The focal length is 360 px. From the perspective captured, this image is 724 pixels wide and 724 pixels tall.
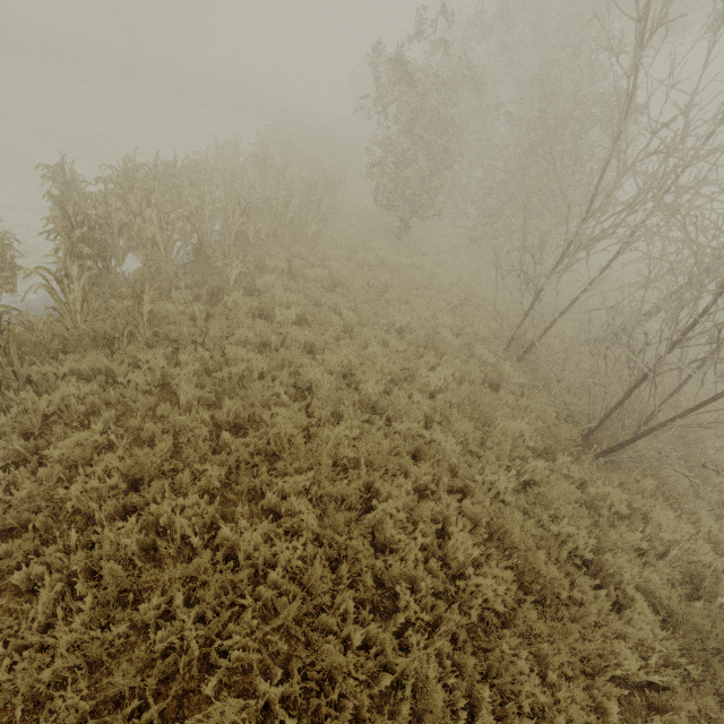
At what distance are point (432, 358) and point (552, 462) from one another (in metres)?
3.13

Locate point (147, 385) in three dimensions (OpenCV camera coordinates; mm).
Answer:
(-3546, 384, 5988)

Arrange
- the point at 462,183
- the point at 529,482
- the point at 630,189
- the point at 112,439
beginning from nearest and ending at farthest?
1. the point at 112,439
2. the point at 529,482
3. the point at 462,183
4. the point at 630,189

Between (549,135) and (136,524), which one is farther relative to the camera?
(549,135)

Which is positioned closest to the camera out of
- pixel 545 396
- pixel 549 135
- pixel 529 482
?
pixel 529 482

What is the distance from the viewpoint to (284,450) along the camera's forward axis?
512cm

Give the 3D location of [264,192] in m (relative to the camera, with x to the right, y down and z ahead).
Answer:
(-3.00, -5.19, 11.11)

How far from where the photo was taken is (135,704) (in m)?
3.23

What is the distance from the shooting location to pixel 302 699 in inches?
139

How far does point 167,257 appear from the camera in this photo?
7836 millimetres

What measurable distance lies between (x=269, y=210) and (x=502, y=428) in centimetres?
934

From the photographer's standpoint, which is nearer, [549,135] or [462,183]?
[549,135]

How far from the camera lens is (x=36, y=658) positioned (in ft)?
10.2

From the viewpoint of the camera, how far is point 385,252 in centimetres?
1170

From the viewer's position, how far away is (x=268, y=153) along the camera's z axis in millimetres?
14930

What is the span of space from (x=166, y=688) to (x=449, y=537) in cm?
363

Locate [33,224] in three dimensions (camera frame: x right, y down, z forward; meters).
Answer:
(-8.90, -3.72, 9.80)

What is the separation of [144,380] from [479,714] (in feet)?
20.7

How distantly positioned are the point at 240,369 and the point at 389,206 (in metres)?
10.3

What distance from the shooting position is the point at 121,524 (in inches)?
155

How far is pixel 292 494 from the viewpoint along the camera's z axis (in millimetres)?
4637

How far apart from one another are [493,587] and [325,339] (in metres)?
5.20

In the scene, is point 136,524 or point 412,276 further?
point 412,276
